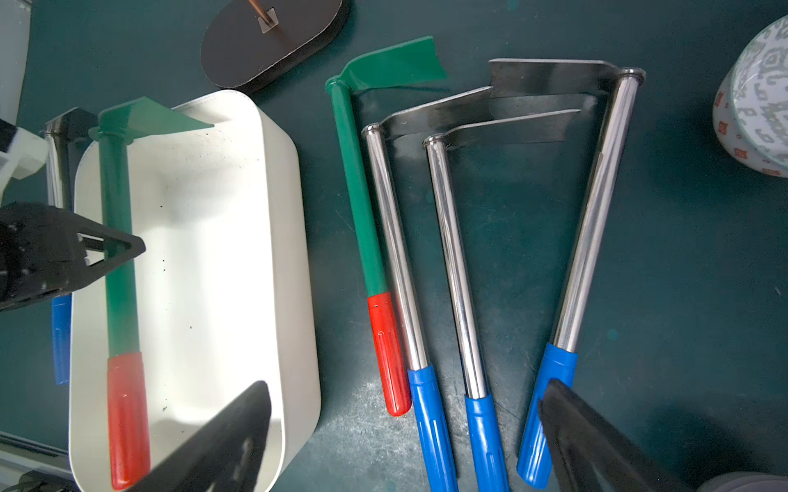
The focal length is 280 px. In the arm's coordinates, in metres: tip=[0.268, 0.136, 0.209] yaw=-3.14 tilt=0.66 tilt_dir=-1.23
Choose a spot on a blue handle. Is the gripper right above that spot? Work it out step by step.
Blue handle: at (559, 361)
Spot straight below the gripper: (449, 323)
Offset right in the image: about 0.095 m
Offset up in the image: about -0.023 m
Image right, in the arm's axes = (cos(yaw), sin(yaw)) = (cos(-3.14), sin(-3.14)) = (-1.000, -0.002)
Image up, in the arm's axes = (-sin(yaw), cos(yaw)) = (0.002, -1.000)
Move = offset right * image right + offset up * image up = 0.095 * (-1.000, -0.002) + (-0.023) * (0.002, -1.000) = (-0.095, 0.023) m
Target = tip + move = (0.268, 0.136) + (-0.095, 0.023) = (0.173, 0.159) m
Length of the move = sqrt((-0.095)^2 + 0.023^2) = 0.098 m
Lined up (within 0.02 m)? 0.098 >= 0.02, so no
